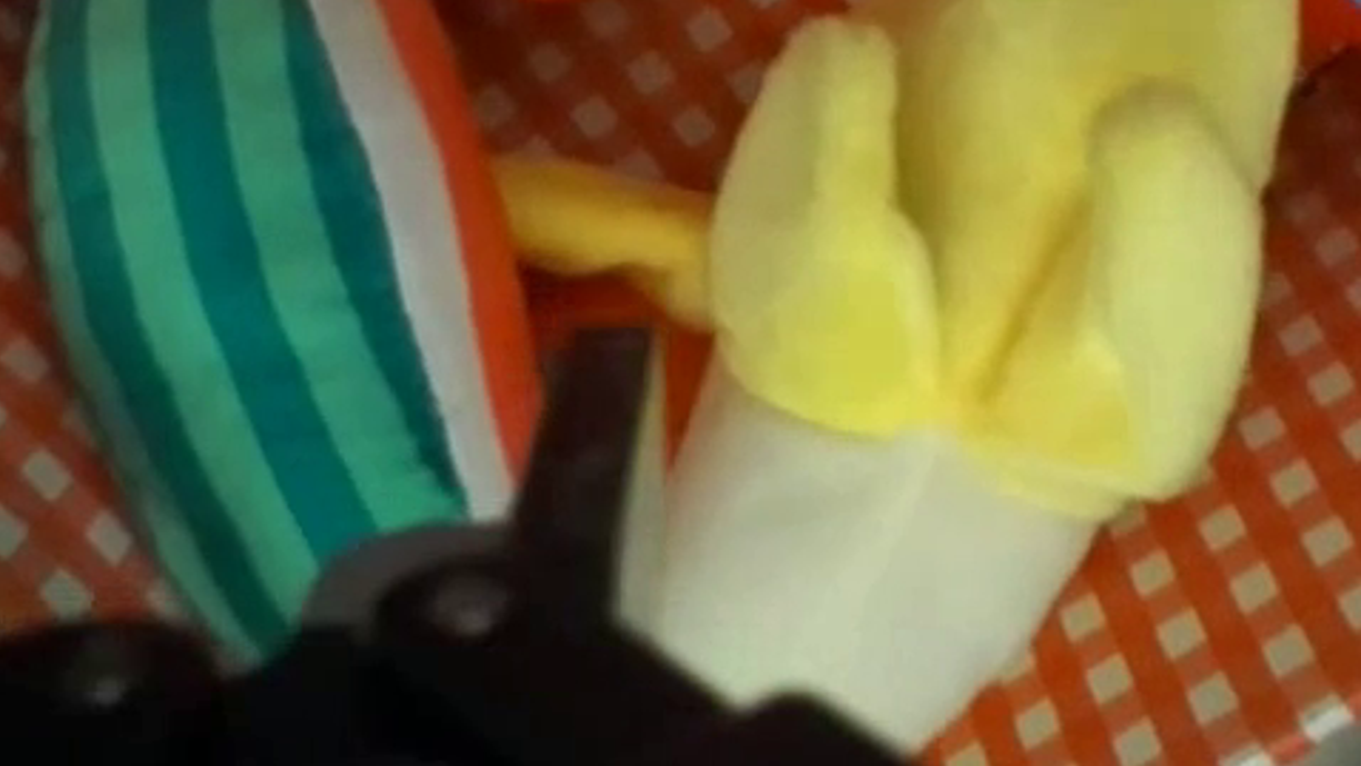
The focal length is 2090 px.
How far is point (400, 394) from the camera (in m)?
0.233
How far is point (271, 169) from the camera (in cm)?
23.3
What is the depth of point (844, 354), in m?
0.226
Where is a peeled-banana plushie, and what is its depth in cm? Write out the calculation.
Location: (975, 289)
Edge pixels: (809, 22), (1129, 500)
Apparent size = √((1129 - 809)² + (500 - 22)²) = 575 px
Physical size ≈ 6.3 cm
Depth = focal length × physical size / apparent size = 2090 × 6.3 / 575 = 22.9 cm
